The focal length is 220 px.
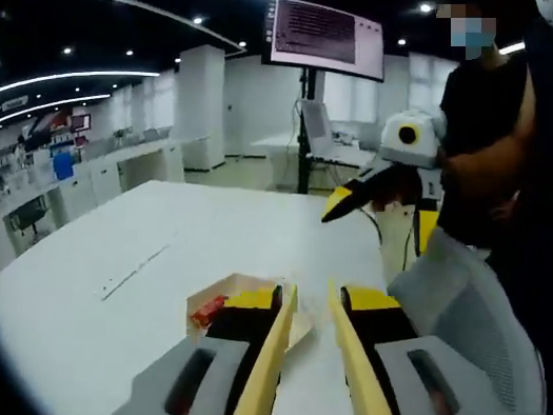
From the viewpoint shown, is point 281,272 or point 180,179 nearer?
point 281,272

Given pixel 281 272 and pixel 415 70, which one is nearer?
pixel 281 272

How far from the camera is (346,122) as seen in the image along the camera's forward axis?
425.3 cm

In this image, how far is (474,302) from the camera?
200 millimetres

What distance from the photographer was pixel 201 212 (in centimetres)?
79.1

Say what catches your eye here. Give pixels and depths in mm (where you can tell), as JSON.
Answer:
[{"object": "shallow paper tray", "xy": [232, 290], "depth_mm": 424}, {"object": "monitor", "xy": [323, 37], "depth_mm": 741}, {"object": "grey mesh chair", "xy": [460, 301]}, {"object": "person", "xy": [492, 133]}, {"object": "white table", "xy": [112, 258]}]

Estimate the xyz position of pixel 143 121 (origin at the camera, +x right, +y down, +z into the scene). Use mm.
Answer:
(-3684, -2191, 4937)

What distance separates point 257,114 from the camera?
4.698 m

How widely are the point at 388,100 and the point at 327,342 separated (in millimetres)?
4927

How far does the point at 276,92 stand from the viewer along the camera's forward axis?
4439 mm

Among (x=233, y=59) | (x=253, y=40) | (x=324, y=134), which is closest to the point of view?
(x=324, y=134)

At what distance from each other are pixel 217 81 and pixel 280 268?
471.9 cm

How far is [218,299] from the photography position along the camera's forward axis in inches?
15.11

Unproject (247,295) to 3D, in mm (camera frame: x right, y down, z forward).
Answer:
(-14, 40, 95)

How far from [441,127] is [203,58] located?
4727mm

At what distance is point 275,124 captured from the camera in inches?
184.59

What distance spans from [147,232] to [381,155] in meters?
0.702

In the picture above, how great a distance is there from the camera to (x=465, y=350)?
173mm
